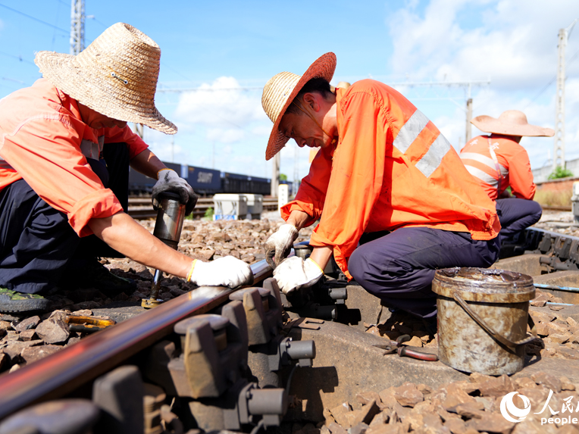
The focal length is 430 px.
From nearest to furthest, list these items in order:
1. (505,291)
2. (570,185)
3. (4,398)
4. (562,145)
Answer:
1. (4,398)
2. (505,291)
3. (570,185)
4. (562,145)

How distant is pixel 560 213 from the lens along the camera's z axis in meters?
15.0

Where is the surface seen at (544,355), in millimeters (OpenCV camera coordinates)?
(1329, 723, 2252)

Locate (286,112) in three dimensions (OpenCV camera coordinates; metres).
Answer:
(-0.02, -0.68, 2.77)

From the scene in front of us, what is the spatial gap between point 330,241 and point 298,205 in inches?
38.2

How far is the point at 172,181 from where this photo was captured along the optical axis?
119 inches

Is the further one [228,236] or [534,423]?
[228,236]

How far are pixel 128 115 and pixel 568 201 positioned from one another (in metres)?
22.6

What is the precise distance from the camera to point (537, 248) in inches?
219

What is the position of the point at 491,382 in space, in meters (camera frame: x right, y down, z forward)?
(0.81, 0.66, 1.74)

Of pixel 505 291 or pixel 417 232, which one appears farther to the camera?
pixel 417 232

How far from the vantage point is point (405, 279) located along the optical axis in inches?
92.6

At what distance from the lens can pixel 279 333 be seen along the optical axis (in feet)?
7.07

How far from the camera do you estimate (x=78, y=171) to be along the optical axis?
2.00 meters

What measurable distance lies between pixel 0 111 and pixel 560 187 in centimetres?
2855

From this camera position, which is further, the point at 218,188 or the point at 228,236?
the point at 218,188

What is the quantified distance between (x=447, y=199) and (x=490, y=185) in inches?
124

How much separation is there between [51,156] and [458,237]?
2.18m

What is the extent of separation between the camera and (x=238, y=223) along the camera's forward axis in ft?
31.0

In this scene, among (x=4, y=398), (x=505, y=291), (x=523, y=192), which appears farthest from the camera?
(x=523, y=192)

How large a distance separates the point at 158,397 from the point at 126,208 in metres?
2.48

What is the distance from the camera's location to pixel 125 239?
79.2 inches

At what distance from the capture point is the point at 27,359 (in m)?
1.86
